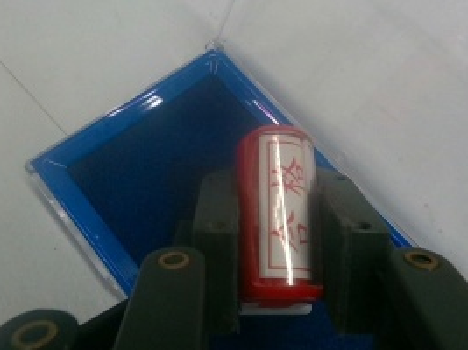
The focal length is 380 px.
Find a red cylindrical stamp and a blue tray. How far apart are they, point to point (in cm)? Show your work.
Red cylindrical stamp: at (279, 270), depth ≈ 8.3 cm
Blue tray: at (120, 175), depth ≈ 13.1 cm
Difference across the image ≈ 5.4 cm
Depth difference = 13.1 - 8.3 = 4.8 cm
Total distance = sqrt(difference across the image^2 + depth difference^2) = sqrt(5.4^2 + 4.8^2) = 7.2 cm
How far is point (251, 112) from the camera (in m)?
0.15
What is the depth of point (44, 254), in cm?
13.4
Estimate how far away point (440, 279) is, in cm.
6.5
